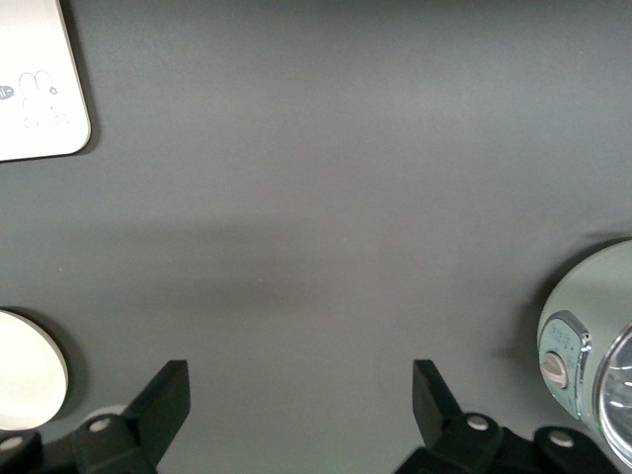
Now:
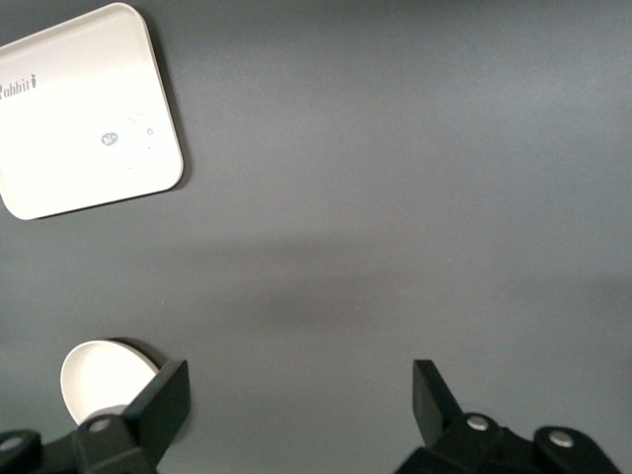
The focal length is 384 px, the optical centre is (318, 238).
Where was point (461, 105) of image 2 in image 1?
[361, 103]
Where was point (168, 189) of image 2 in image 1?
[72, 153]
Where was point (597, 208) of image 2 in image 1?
[463, 203]
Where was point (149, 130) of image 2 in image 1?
[52, 89]
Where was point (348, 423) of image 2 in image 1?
[247, 387]
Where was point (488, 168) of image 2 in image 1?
[380, 161]
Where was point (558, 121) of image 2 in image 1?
[437, 127]
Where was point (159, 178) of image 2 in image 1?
[62, 141]
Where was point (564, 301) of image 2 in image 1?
[434, 279]
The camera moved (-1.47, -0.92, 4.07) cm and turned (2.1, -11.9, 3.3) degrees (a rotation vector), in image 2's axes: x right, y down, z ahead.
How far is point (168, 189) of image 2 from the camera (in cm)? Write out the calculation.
Match in image 1: (72, 153)
Lens distortion: small
Corrected for the turn = (72, 153) rotated by (-2.1, 11.9, -3.3) degrees = (170, 186)
Shift in y = 186 - 189 = -3 px, too small to triangulate
Depth by eye ≈ 49.8 cm
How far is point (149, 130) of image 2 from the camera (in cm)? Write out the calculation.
Match in image 1: (52, 89)
Lens distortion: small
Corrected for the turn = (52, 89) rotated by (-2.1, 11.9, -3.3) degrees = (152, 132)
Shift in x = 152 - 149 = 3 px, too small to triangulate
Depth by eye ≈ 48.4 cm
